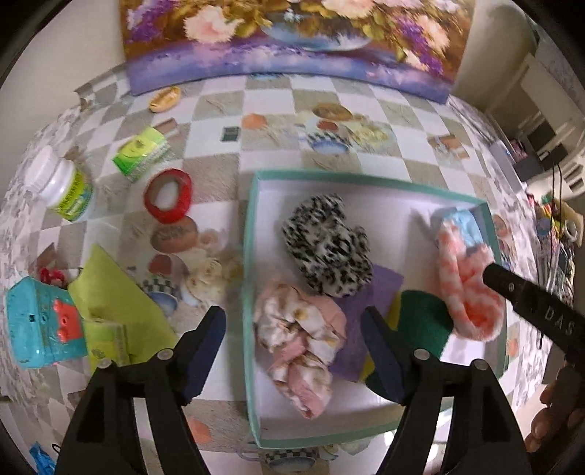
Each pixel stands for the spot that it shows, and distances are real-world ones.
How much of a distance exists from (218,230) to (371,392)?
20.6 centimetres

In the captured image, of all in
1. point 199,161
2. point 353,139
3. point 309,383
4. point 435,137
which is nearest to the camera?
point 309,383

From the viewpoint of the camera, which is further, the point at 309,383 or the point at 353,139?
the point at 353,139

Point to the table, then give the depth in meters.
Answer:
(219, 106), 0.240 meters

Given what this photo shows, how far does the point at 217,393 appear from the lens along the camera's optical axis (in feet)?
0.519

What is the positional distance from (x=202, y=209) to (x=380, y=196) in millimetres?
180

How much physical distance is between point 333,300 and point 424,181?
0.196 m

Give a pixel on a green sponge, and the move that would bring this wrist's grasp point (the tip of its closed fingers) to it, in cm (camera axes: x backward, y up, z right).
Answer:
(424, 318), offset (-2.8, -2.2, 11.2)

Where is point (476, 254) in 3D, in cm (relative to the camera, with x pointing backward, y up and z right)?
(-17.3, -0.4, 19.1)

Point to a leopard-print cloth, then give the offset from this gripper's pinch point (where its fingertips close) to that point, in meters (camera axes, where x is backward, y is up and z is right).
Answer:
[329,245], offset (-0.017, 0.039, 0.026)

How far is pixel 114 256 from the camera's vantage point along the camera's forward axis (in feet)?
0.590

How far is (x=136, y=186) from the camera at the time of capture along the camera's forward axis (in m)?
0.202

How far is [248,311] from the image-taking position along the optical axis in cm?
15.6

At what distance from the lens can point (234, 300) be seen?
0.182 meters

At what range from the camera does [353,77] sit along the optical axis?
0.277 metres

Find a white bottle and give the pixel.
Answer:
(66, 190)

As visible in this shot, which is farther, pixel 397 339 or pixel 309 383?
pixel 309 383

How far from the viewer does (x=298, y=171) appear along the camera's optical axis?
0.608ft

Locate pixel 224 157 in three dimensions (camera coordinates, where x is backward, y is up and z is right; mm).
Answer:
(-218, 100, -72)

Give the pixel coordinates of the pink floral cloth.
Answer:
[302,338]

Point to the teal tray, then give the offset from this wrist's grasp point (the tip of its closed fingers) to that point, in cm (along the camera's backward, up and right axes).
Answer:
(251, 292), offset (-3.4, 0.3, -3.0)

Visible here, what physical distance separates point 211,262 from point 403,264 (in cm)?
18.0

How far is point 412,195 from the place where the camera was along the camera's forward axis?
214 millimetres
